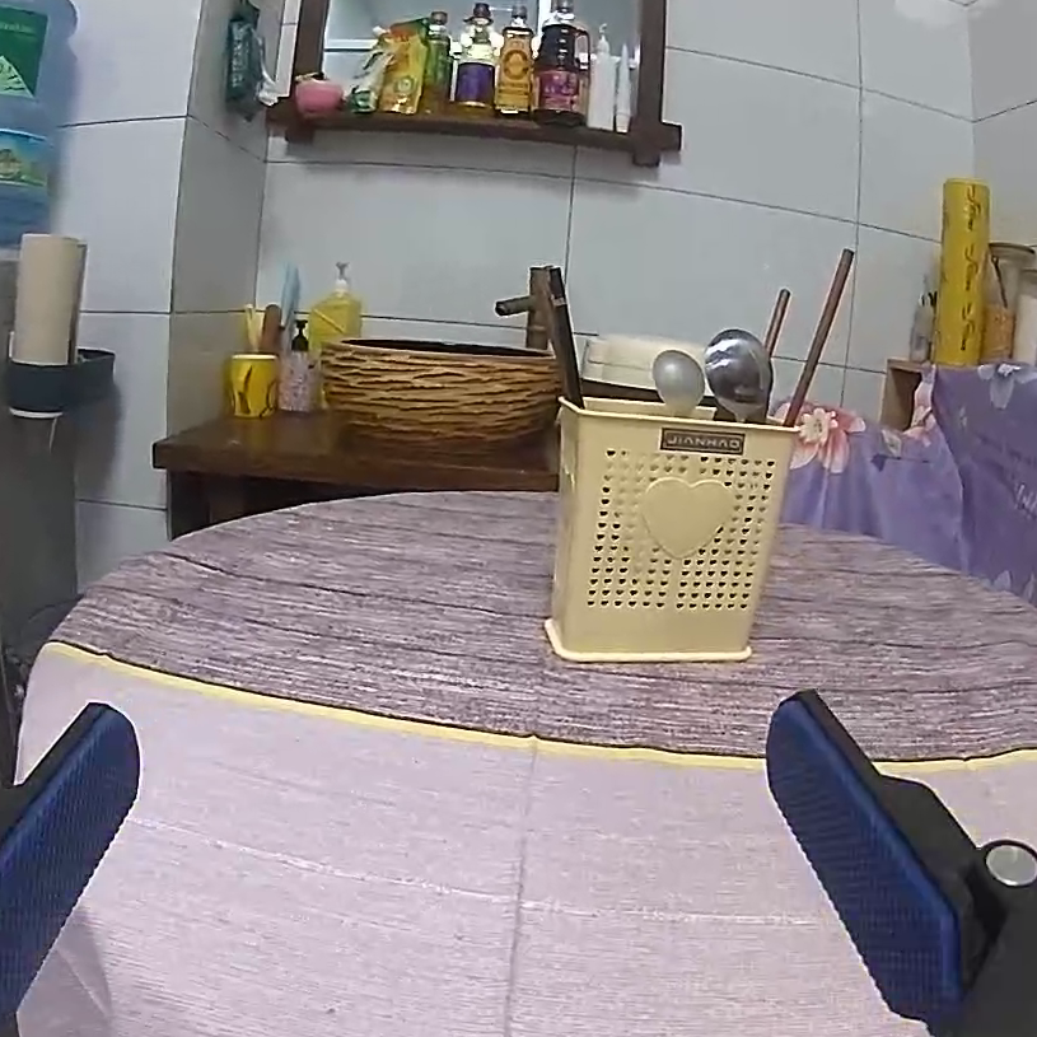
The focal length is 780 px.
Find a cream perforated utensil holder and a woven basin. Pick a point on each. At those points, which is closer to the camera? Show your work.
Cream perforated utensil holder: pixel (667, 508), depth ≈ 45.3 cm
Woven basin: pixel (391, 388), depth ≈ 107.7 cm
Depths: 45.3 < 107.7
Closer to the camera: cream perforated utensil holder
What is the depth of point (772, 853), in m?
0.288
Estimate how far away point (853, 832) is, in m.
0.080
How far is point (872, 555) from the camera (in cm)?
70.6
